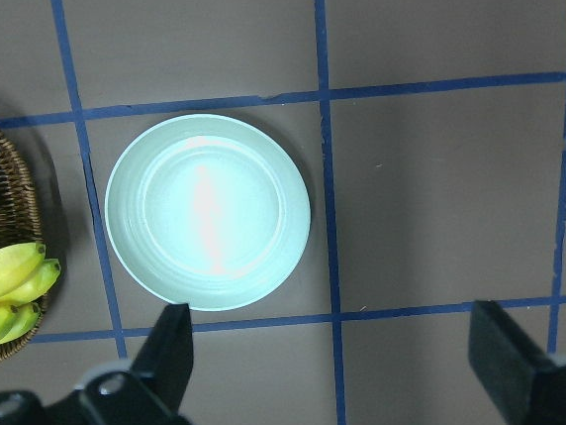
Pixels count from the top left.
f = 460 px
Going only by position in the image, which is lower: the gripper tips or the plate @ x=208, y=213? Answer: In the image, the gripper tips appear lower than the plate @ x=208, y=213.
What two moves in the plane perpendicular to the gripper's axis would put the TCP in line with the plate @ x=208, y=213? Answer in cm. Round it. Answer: It's 11 cm left and 4 cm down.
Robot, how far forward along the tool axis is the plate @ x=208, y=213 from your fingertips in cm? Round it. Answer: About 30 cm along the axis.
